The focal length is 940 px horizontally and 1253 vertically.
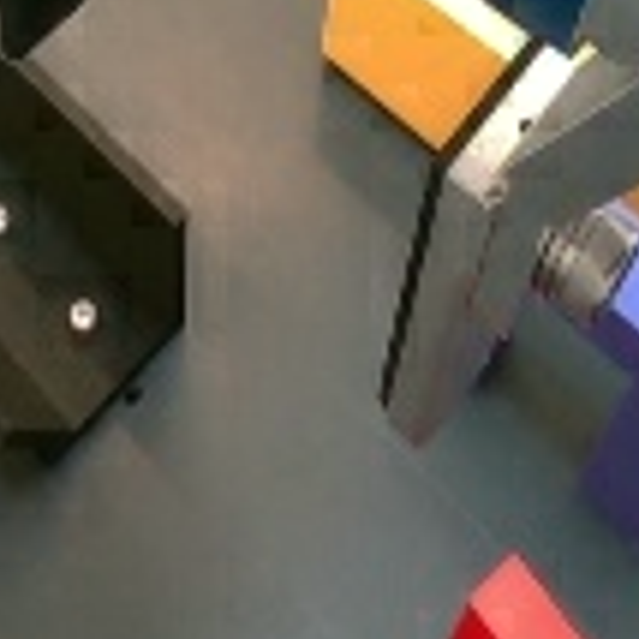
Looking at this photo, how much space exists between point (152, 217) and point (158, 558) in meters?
0.088

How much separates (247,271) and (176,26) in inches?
4.37

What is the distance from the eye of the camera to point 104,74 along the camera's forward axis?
41.0 centimetres

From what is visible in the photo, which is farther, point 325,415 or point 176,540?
point 325,415

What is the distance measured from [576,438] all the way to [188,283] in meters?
0.150

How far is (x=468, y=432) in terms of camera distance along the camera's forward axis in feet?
1.154

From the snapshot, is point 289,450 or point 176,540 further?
point 289,450

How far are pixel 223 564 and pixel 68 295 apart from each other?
10.0cm

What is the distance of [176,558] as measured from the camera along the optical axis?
1.026 ft

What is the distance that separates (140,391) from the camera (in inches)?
13.40

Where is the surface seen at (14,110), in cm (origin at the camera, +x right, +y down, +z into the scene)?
(-12.0, -6.2, 35.6)

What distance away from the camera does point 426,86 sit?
15.59 inches

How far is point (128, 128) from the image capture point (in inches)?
15.66

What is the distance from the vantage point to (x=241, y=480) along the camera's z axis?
330 mm

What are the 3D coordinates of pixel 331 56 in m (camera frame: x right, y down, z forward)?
(0.004, -0.087, 0.424)

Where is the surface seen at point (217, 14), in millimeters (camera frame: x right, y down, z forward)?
(-48, -106, 436)

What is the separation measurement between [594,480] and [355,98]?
162 mm

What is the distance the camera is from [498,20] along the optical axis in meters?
0.372

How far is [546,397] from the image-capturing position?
0.364 meters

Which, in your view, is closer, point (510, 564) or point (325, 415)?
point (510, 564)

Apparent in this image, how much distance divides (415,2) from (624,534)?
0.551 ft
